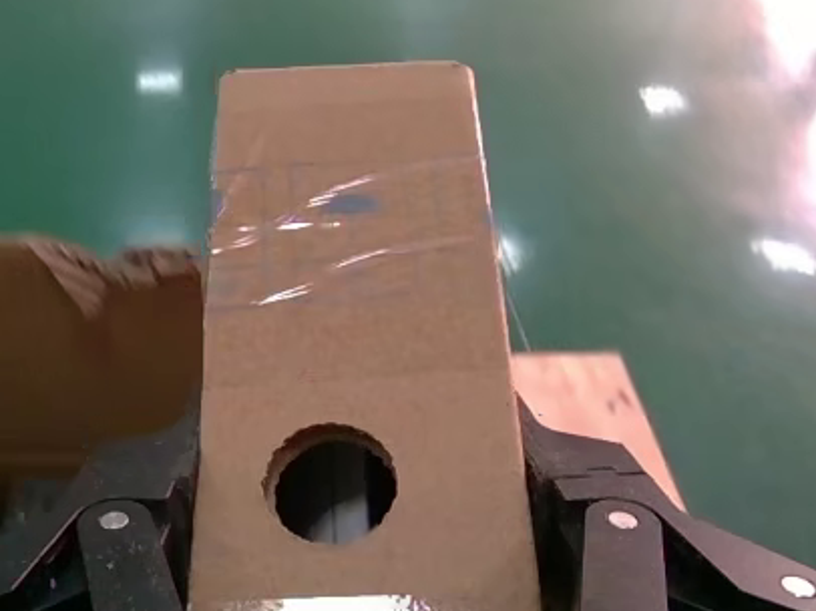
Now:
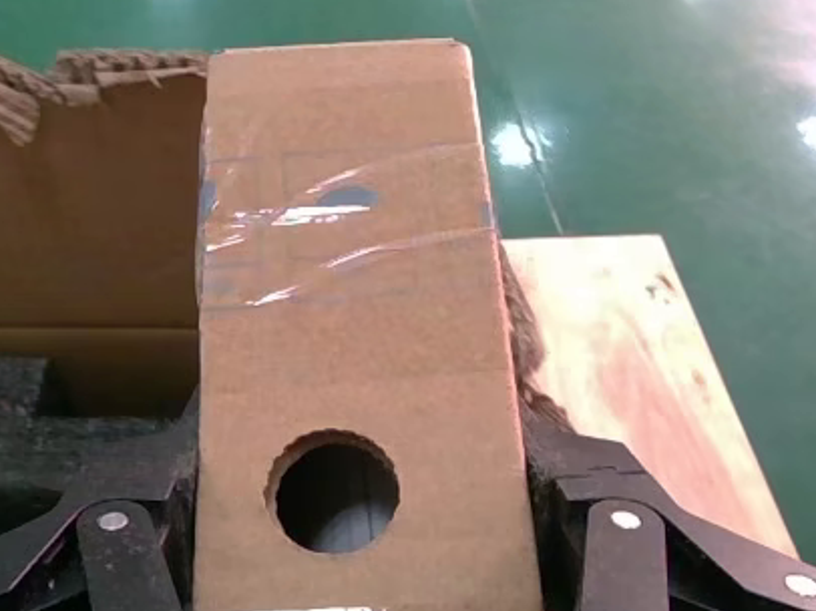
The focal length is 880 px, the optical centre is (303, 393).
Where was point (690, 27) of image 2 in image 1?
[650, 152]
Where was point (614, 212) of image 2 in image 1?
[575, 331]
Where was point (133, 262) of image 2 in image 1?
[167, 403]
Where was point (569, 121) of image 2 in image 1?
[535, 244]
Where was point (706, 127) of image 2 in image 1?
[661, 253]
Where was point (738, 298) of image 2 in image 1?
[692, 413]
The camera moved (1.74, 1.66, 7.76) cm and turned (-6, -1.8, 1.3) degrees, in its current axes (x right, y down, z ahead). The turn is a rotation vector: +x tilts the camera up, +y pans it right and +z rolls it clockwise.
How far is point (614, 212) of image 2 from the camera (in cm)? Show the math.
Same point in image 1: (575, 331)
Lens distortion: small
Without the rotation = (575, 331) rotated by (6, 1.8, -1.3) degrees = (607, 230)
Shift in y = 230 - 212 = 18 px
Pixels from centre = 230 - 393 = -163 px
Depth = (focal length * move down - pixels from centre * move ahead) / shift = (880 * 1.66 - (-163) * 7.76) / 18 = (1460.8 - (-1264.88)) / 18 = 2725.68 / 18 = 151.4 cm
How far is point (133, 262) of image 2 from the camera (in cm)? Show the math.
Same point in image 1: (167, 403)
Lens distortion: small
Without the rotation = (167, 403) rotated by (6, 1.8, -1.3) degrees = (194, 314)
Shift in x = 194 - 133 = 61 px
Pixels from centre = 194 - 303 = -109 px
Depth = (focal length * move right - pixels from centre * move ahead) / shift = (880 * 1.74 - (-109) * 7.76) / 61 = (1531.2 - (-845.84)) / 61 = 2377.04 / 61 = 39.0 cm
